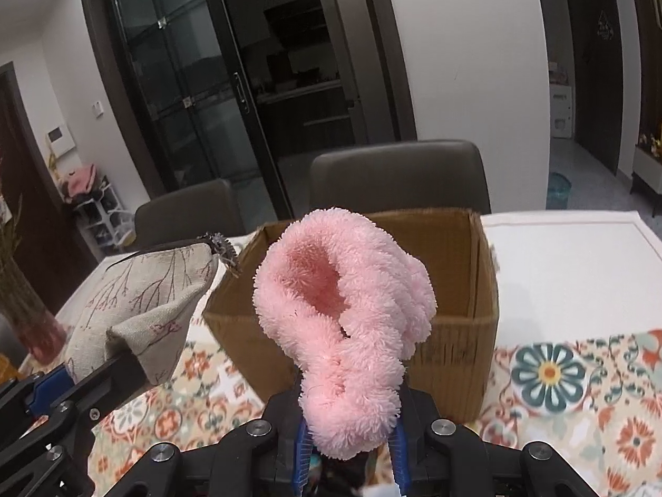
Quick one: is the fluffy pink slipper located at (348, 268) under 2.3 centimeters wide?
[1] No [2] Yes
1
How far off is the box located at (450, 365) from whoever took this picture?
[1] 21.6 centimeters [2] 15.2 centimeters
1
